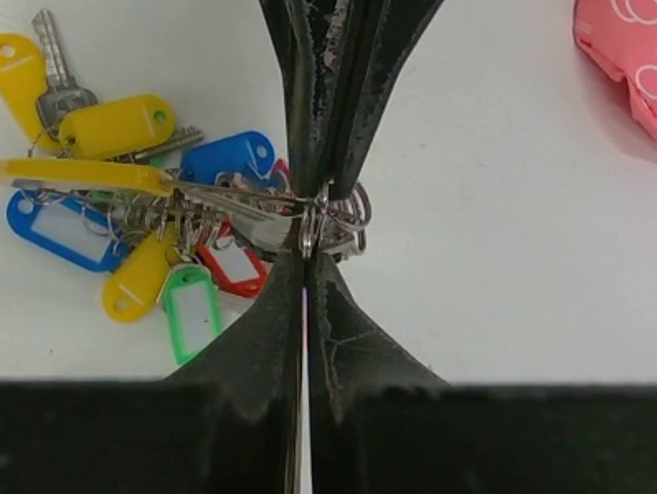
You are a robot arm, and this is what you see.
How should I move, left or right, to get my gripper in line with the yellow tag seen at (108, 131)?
left
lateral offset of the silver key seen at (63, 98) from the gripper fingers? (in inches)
3.8in left
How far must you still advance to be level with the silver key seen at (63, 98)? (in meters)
about 0.109m
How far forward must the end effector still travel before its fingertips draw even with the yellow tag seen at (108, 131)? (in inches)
about 3.9in
